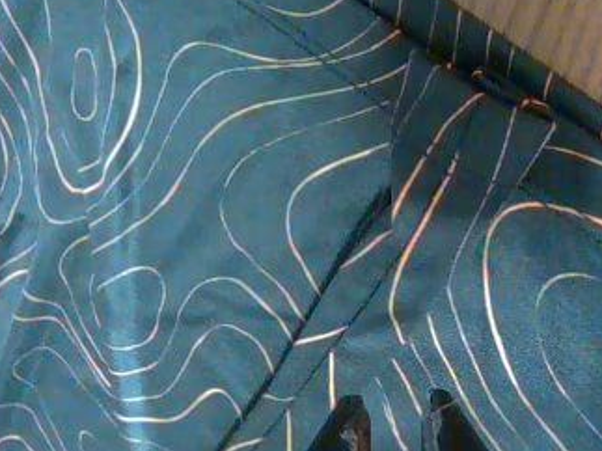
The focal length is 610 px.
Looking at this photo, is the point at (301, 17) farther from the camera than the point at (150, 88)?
No.
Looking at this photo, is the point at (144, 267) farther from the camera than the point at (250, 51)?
Yes.
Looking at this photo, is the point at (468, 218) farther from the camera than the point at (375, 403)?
No.
